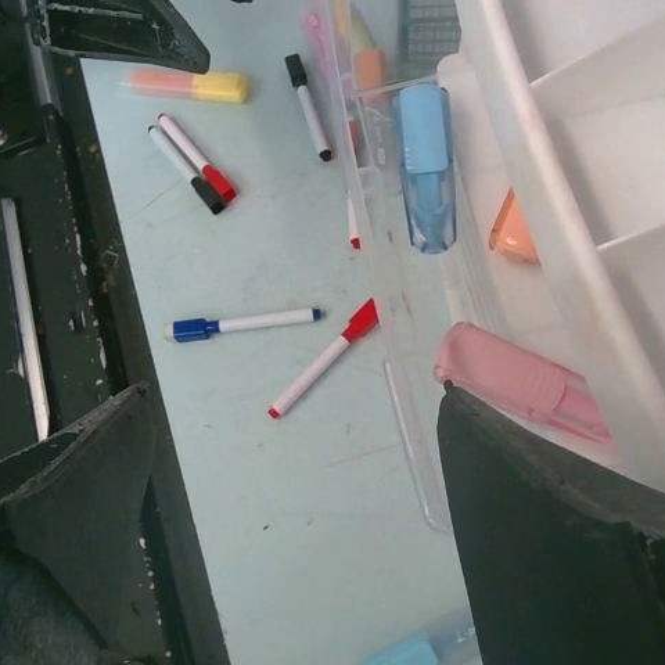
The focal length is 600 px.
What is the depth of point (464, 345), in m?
0.23
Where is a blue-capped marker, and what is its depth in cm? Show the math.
Position in the image: (196, 329)
Edges: (165, 332), (321, 317)
Size in the image = √((321 - 165)² + (332 - 317)²) = 157 px
Real size ≈ 11.0 cm
Distance = focal length × real size / size in the image = 600 × 11.0 / 157 = 42.0 cm
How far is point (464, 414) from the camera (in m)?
0.13
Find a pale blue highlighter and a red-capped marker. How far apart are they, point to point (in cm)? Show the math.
Pale blue highlighter: at (420, 103), depth ≈ 27.9 cm
Red-capped marker: at (363, 319), depth ≈ 40.3 cm
Gap across the image ≈ 9.9 cm
Depth gap = 40.3 - 27.9 = 12.4 cm
Distance = √(gap across the image² + depth gap²) = √(9.9² + 12.4²) = 15.9 cm
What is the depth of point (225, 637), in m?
0.36
